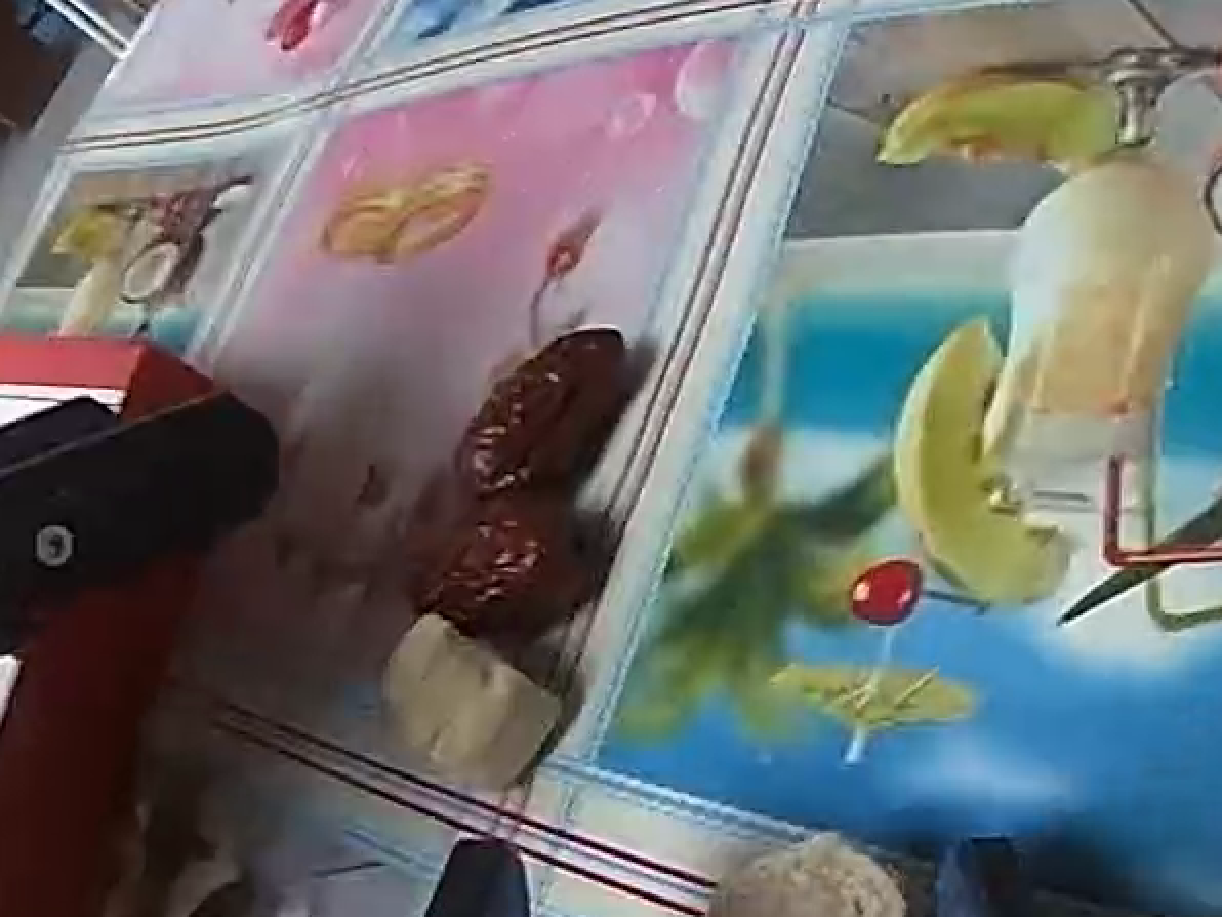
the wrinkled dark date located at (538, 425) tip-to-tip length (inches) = 1.2
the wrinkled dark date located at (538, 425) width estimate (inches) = 0.7
